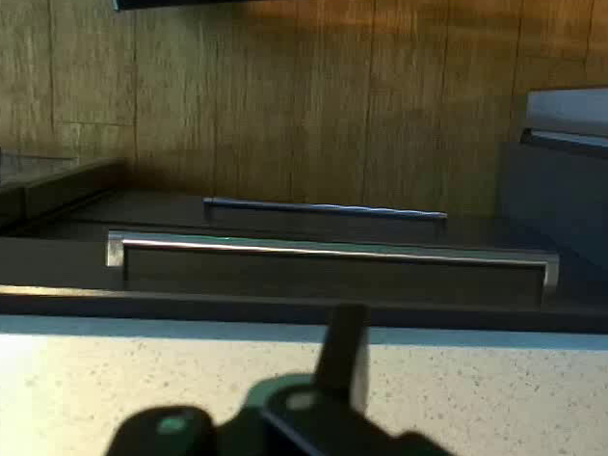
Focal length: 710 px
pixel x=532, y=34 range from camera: 1311 mm.
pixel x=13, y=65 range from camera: 1341 mm.
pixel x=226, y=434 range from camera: 117 mm.
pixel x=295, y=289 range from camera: 502 mm.
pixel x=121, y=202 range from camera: 1119 mm.
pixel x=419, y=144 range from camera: 1358 mm.
